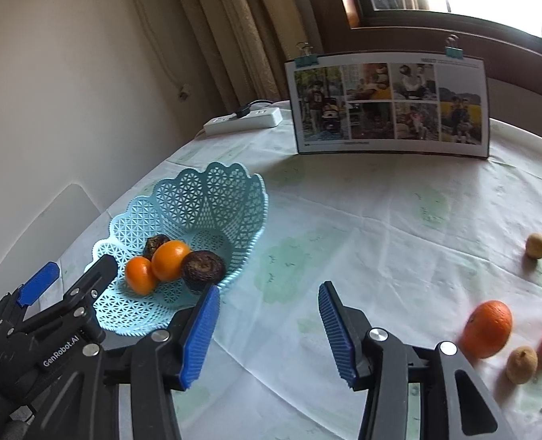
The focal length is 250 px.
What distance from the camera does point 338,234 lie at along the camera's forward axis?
227mm

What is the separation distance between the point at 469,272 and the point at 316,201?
178 millimetres

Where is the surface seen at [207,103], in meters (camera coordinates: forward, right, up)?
(0.833, -0.238, 0.443)

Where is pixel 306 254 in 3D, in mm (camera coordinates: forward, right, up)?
(221, 32, -31)

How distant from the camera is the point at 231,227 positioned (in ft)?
0.875

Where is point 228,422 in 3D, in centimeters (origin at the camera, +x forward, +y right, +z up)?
(12.6, -2.9, -14.1)

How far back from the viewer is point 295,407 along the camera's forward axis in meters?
0.126

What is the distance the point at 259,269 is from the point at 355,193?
0.136 metres

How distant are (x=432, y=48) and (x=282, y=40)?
44.3cm

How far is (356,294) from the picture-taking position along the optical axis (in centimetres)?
17.6

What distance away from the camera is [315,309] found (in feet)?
0.585

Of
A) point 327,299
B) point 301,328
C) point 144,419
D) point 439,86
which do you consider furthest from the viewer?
point 439,86

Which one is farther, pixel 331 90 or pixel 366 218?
pixel 331 90

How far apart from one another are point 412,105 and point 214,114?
772 millimetres

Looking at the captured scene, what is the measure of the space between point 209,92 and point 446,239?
2.951ft

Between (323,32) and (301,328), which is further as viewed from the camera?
(323,32)

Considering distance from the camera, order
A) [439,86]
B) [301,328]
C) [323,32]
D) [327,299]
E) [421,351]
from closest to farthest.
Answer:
[421,351], [327,299], [301,328], [439,86], [323,32]

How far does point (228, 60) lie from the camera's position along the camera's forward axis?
2.327ft

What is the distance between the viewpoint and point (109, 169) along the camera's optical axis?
25.90 inches

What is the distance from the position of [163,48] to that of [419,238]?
907 mm

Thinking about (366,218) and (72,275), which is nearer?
(366,218)

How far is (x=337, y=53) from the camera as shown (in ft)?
0.872

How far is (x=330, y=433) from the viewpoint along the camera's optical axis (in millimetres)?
107
